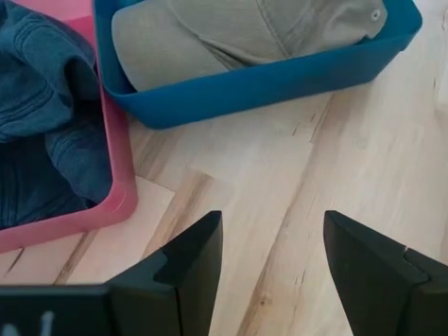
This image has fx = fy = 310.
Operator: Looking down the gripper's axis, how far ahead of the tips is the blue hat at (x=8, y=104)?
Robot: 5 inches
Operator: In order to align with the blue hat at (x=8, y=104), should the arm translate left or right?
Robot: left
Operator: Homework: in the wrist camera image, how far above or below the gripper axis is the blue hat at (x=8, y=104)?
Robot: 1 inch up
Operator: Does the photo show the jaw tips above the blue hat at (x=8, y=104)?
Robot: no
